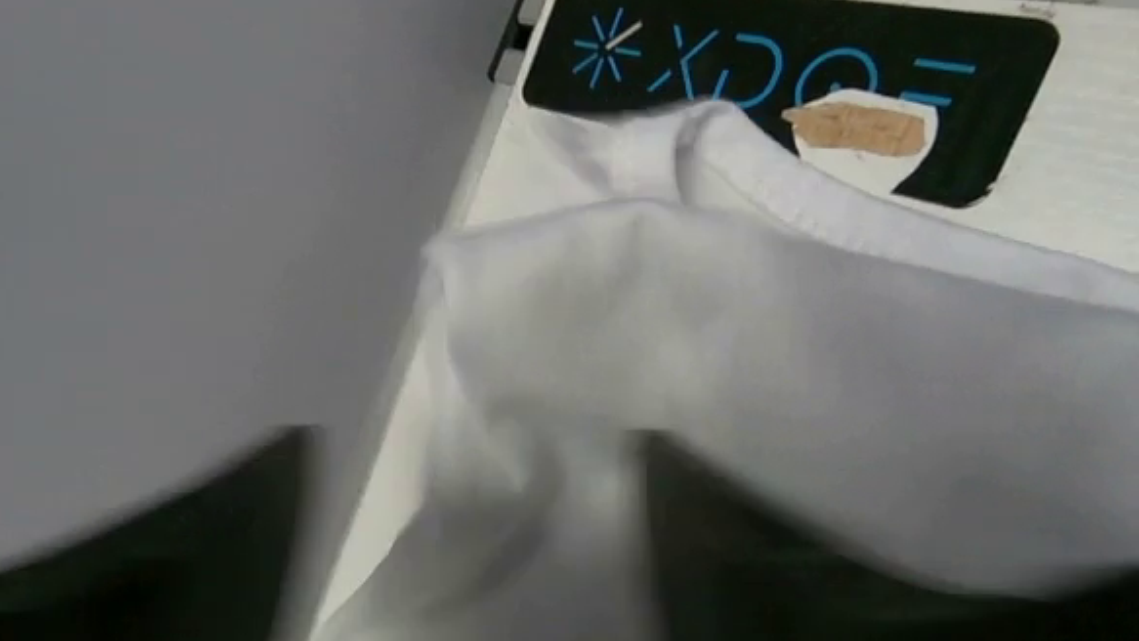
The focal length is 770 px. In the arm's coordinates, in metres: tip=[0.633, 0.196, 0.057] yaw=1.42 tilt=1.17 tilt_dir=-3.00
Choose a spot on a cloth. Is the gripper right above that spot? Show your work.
Cloth: pixel (915, 376)
Going straight down, the gripper lands at: (549, 454)
Gap right in the picture ≈ 0.075 m
Gap up in the picture ≈ 0.011 m
Picture right, in the arm's axes = (cos(yaw), sin(yaw)) = (cos(1.42), sin(1.42)) = (0.150, 0.989)
Picture up, in the arm's axes = (-sin(yaw), cos(yaw)) = (-0.989, 0.150)
Move = gap right × picture right + gap up × picture up = 0.075 × (0.150, 0.989) + 0.011 × (-0.989, 0.150) = (0.000, 0.076) m
Goal = tip + move = (0.633, 0.196) + (0.000, 0.076) = (0.633, 0.272) m
Length of the move = √(0.000² + 0.076²) = 0.076 m
Lined up (within 0.02 m)? 0.076 ≥ 0.02, so no
